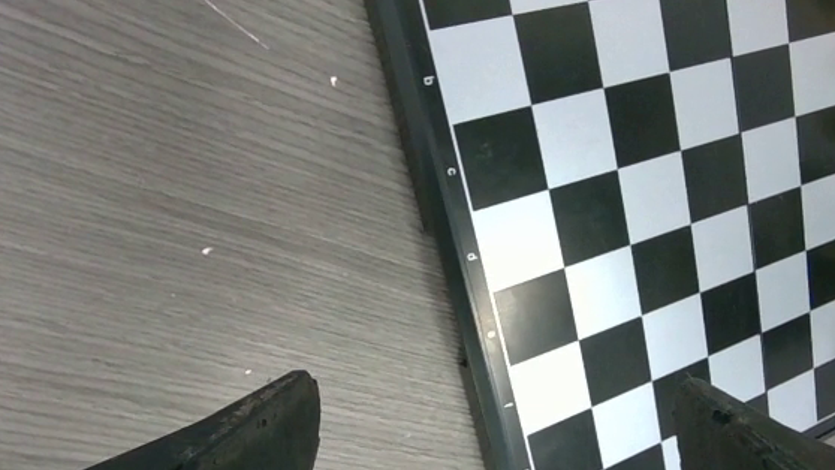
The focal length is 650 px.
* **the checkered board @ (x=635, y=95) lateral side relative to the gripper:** right
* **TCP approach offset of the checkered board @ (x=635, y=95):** 14.5 centimeters
